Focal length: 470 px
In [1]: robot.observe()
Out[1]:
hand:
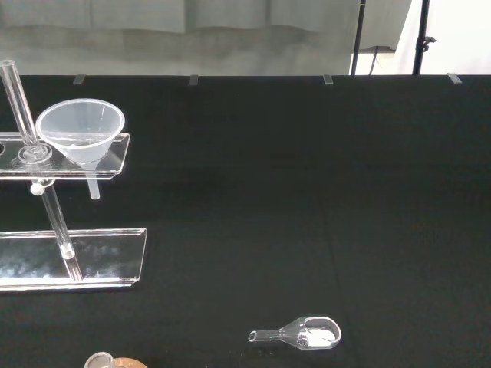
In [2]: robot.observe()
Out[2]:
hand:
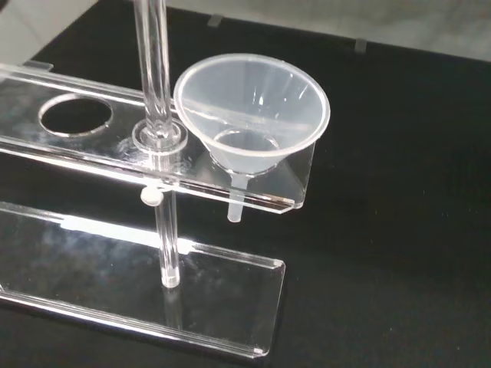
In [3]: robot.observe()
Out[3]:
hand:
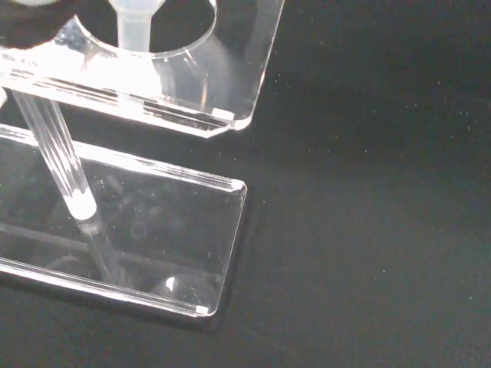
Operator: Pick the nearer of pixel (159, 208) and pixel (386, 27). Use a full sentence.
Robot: Between pixel (159, 208) and pixel (386, 27), the one closer to the camera is pixel (159, 208).
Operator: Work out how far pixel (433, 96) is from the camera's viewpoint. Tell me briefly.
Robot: In camera coordinates, pixel (433, 96) has a depth of 395mm.
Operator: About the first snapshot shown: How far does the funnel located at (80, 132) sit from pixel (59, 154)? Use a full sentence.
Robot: The 3D distance between pixel (59, 154) and the funnel located at (80, 132) comes to 34mm.
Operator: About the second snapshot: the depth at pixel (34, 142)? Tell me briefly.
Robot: The estimated depth of pixel (34, 142) from the camera is 288mm.
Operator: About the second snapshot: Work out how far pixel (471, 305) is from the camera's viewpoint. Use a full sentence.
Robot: The distance from the camera to pixel (471, 305) comes out to 436mm.
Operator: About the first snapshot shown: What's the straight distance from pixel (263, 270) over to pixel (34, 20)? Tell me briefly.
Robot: Going straight from pixel (263, 270) to pixel (34, 20) covers 985mm.
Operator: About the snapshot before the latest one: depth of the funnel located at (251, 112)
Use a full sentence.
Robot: Along the camera's viewing axis, the funnel located at (251, 112) is 297mm out.
